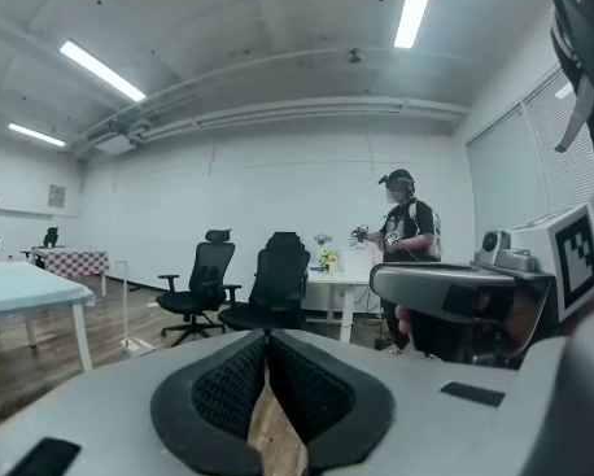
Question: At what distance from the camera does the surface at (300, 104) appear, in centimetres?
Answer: Its depth is about 222.1 cm.

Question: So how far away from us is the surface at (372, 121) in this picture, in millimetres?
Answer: 2687 mm.

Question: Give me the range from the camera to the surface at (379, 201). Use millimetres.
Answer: It's 2620 mm away.

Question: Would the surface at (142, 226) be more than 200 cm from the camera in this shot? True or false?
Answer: True

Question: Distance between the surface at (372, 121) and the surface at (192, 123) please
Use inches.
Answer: Approximately 107.8 in.

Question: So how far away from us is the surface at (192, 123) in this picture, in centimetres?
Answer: About 242.2 cm from the camera.

